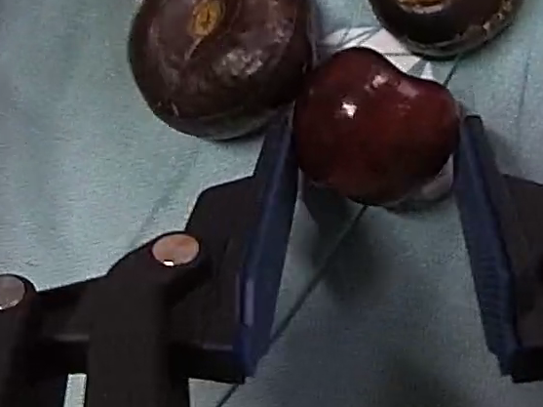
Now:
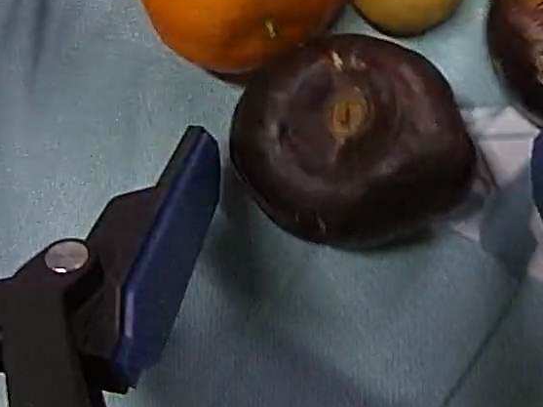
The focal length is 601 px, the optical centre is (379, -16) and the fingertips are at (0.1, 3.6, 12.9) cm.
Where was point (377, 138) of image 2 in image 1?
[222, 37]
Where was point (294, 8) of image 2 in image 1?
out of view
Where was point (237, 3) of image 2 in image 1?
out of view
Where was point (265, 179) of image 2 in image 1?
[142, 73]
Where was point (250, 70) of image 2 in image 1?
out of view
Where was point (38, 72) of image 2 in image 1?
out of view
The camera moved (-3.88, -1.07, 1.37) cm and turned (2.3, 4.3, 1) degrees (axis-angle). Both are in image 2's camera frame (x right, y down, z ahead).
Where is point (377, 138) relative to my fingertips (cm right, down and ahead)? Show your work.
Same point in image 1: (222, 37)
Lens distortion: small
Corrected for the turn = (222, 37) rotated by (-2.3, -4.3, -1) degrees = (173, 66)
Disparity in x = 173 - 377 = -204 px
Pixels from centre = 173 - 379 = -206 px
Depth = (focal length · move right - pixels from centre · move ahead) / disparity = (601 · (-3.88) - (-206) · 1.37) / (-204) = (-2331.88 - (-282.22)) / (-204) = -2049.66 / (-204) = 10.0 cm
Right of the camera = (x - centre x) · depth / focal length = (377 - 379) · 10.0 / 601 = 0.0 cm
Down from the camera = (y - centre y) · depth / focal length = (138 - (-16)) · 10.0 / 601 = 2.6 cm
Offset = (right, down, depth) - fingertips = (0.0, 2.6, 10.0) - (0.1, 3.6, 12.9) = (-0.1, -1.0, -2.9) cm
Would the fingertips close on that exact spot? maybe
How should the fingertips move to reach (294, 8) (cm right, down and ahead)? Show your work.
Same point in image 1: out of view, so can't triangulate
Depth ≈ 11.8 cm
Right of the camera = (x - centre x) · depth / focal length = (294 - 379) · 11.8 / 601 = -1.7 cm
Down from the camera = (y - centre y) · depth / focal length = (8 - (-16)) · 11.8 / 601 = 0.5 cm
Offset = (right, down, depth) - fingertips = (-1.7, 0.5, 11.8) - (0.1, 3.6, 12.9) = (-1.8, -3.1, -1.1) cm
Would the fingertips close on that exact spot? no
